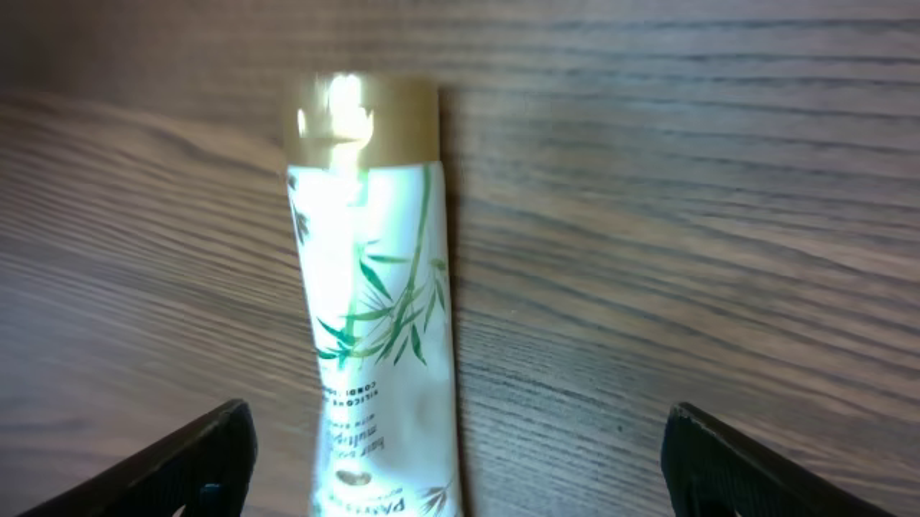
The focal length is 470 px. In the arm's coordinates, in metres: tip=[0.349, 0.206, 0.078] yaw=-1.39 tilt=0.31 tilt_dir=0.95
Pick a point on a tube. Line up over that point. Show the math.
Tube: at (365, 177)
Spot straight below the gripper: (506, 301)
Error right in the image ≈ -0.036 m
Error up in the image ≈ 0.048 m
Image right, in the arm's axes = (cos(yaw), sin(yaw)) = (cos(-1.39), sin(-1.39)) = (0.180, -0.984)
Image up, in the arm's axes = (-sin(yaw), cos(yaw)) = (0.984, 0.180)
Move = error right · image right + error up · image up = -0.036 · (0.180, -0.984) + 0.048 · (0.984, 0.180) = (0.041, 0.044) m
Goal = tip + move = (0.349, 0.206) + (0.041, 0.044) = (0.390, 0.250) m
Length of the move = √(0.041² + 0.044²) = 0.060 m
Lined up to begin with (within 0.02 m)? 0.060 ≥ 0.02, so no
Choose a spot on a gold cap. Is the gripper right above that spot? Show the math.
Gold cap: at (360, 115)
Spot straight below the gripper: (506, 301)
Error right in the image ≈ -0.037 m
Error up in the image ≈ 0.066 m
Image right, in the arm's axes = (cos(yaw), sin(yaw)) = (cos(-1.39), sin(-1.39)) = (0.180, -0.984)
Image up, in the arm's axes = (-sin(yaw), cos(yaw)) = (0.984, 0.180)
Move = error right · image right + error up · image up = -0.037 · (0.180, -0.984) + 0.066 · (0.984, 0.180) = (0.058, 0.048) m
Goal = tip + move = (0.349, 0.206) + (0.058, 0.048) = (0.407, 0.254) m
Length of the move = √(0.058² + 0.048²) = 0.075 m
Lined up (within 0.02 m)? 0.075 ≥ 0.02, so no
